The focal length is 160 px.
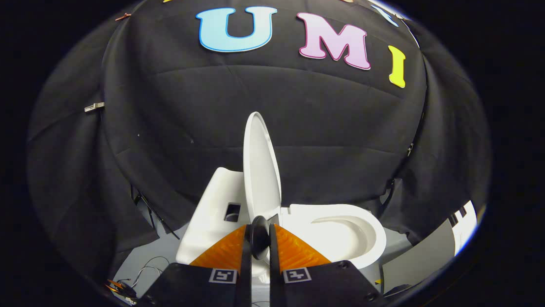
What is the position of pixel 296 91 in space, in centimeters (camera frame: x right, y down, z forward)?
(10.3, -29.6, 61.9)

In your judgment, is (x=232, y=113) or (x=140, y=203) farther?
(x=140, y=203)

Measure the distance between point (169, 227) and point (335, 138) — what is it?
1224mm

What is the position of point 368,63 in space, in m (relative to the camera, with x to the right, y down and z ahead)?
(0.478, -0.513, 0.557)

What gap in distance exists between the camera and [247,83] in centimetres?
57.6

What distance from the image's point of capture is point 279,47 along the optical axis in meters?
0.514

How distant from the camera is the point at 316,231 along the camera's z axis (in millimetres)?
580

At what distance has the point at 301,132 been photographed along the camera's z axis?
71.6 cm

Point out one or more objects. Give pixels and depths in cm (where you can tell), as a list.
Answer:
- small dark knob (259, 233)
- black cloth wall (188, 127): 62.0 cm

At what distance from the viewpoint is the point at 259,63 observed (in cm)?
53.9

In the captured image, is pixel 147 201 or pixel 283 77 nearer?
pixel 283 77

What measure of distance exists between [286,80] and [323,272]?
0.672 metres

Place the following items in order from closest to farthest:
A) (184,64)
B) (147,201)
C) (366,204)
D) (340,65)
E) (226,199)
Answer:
1. (226,199)
2. (184,64)
3. (340,65)
4. (147,201)
5. (366,204)

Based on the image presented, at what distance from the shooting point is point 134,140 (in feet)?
1.897

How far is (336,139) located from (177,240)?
1182 mm

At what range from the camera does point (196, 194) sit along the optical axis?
2.672 feet

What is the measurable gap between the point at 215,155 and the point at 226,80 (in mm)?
382

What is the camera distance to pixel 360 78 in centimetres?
60.4
